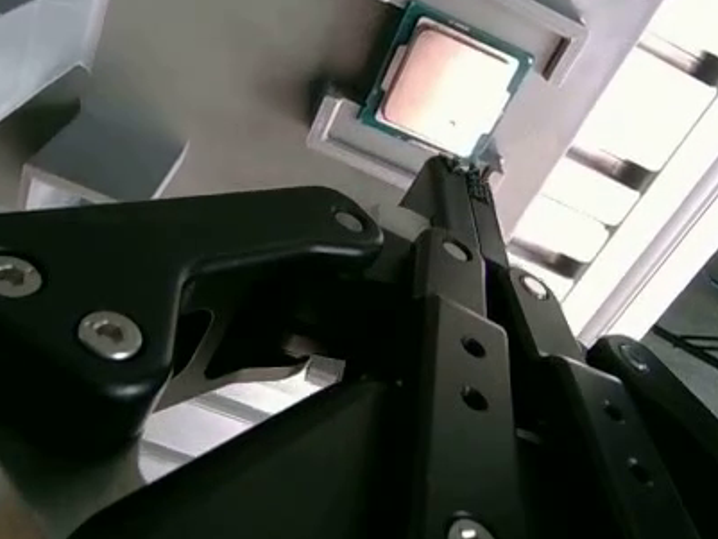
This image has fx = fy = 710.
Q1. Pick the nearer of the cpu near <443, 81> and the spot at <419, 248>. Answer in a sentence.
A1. In this photo, of the cpu near <443, 81> and the spot at <419, 248>, the one closer to the camera is the spot at <419, 248>.

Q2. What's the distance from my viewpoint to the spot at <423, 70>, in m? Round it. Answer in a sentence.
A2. The spot at <423, 70> lies at roughly 0.19 m from the camera.

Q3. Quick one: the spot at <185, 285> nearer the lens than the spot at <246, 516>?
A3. no

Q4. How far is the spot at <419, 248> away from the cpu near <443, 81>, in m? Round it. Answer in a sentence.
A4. Measured in 3D, the distance from the spot at <419, 248> to the cpu near <443, 81> is 0.09 m.

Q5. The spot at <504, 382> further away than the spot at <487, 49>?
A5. no

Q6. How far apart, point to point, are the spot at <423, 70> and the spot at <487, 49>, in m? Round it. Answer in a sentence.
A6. In the real scene, the spot at <423, 70> and the spot at <487, 49> are separated by 0.02 m, point to point.

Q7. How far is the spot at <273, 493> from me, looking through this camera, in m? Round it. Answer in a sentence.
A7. The camera sees the spot at <273, 493> at a depth of 0.07 m.

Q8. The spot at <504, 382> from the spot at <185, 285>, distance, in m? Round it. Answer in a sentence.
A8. As the crow flies, the spot at <504, 382> to the spot at <185, 285> is 0.04 m.

